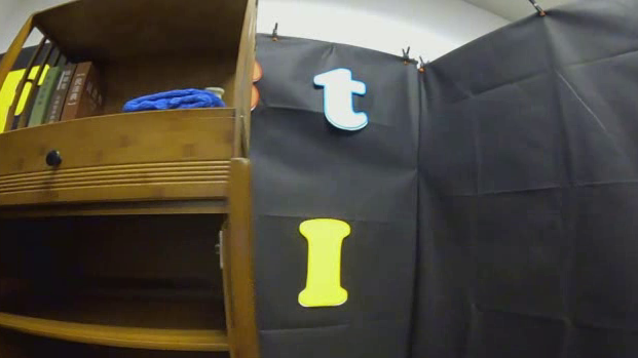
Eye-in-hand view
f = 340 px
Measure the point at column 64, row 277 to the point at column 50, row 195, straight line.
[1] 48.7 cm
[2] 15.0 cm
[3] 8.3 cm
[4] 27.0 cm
1
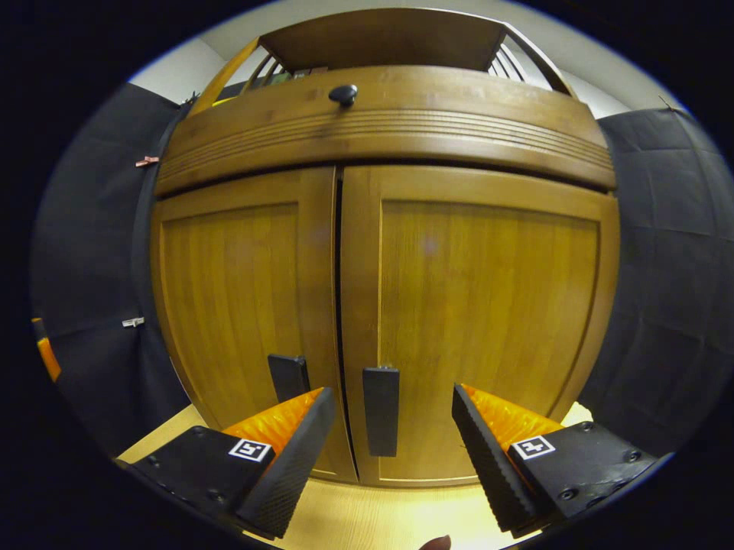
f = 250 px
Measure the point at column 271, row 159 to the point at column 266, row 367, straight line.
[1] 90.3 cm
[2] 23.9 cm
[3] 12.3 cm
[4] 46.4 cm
2
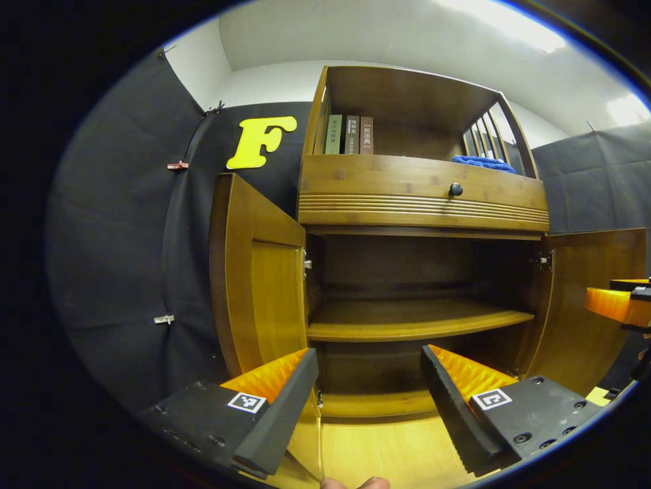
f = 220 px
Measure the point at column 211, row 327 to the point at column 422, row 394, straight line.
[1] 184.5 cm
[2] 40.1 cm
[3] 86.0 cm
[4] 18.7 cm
3
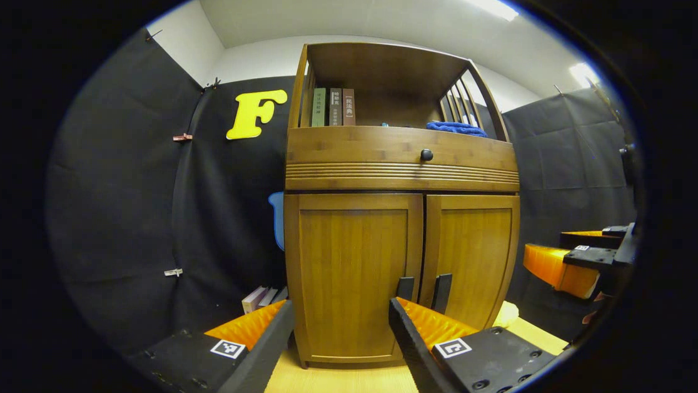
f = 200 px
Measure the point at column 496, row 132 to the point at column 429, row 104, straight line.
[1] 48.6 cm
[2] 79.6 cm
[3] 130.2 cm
1
